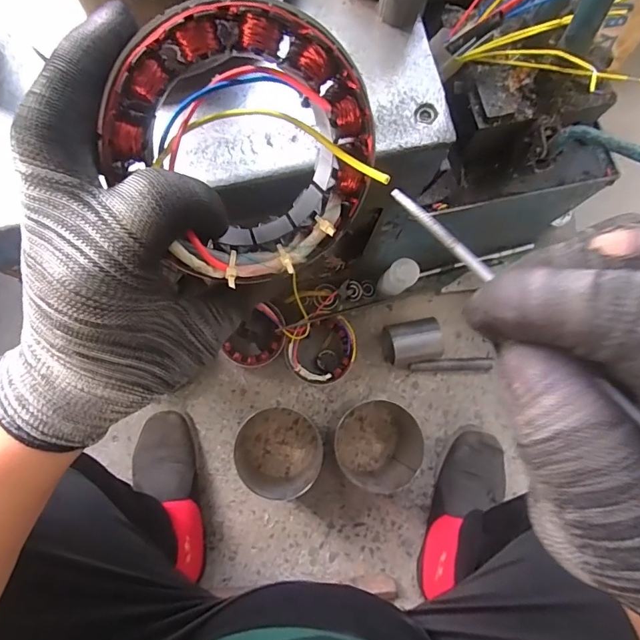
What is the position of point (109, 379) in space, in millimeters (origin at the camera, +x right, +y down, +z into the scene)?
(-94, 26, 192)

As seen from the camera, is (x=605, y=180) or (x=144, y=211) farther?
(x=605, y=180)

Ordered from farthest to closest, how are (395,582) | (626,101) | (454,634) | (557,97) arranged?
(626,101) > (395,582) > (557,97) > (454,634)

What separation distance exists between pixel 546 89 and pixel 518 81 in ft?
0.10

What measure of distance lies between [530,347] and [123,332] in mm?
150

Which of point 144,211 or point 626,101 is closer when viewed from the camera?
point 144,211

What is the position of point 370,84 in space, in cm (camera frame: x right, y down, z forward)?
(4.4, -21.4, 39.8)

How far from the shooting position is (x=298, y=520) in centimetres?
74.9

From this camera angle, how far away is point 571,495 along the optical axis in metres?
0.12

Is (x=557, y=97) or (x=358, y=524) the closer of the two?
(x=557, y=97)

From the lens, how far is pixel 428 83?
1.309 ft

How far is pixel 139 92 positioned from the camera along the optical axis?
6.38 inches

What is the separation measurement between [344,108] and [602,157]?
56.0cm

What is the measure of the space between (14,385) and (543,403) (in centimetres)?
21.7

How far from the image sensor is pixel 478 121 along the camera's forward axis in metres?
0.50

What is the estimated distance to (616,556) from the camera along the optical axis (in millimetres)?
124

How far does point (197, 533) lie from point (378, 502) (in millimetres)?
299

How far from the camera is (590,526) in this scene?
12.3cm

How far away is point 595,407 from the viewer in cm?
12.2

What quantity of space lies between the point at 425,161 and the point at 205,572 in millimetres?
694

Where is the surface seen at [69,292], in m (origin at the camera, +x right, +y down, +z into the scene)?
(-0.097, -0.011, 0.163)

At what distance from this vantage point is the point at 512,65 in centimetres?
49.6

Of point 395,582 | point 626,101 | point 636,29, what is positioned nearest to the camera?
point 395,582
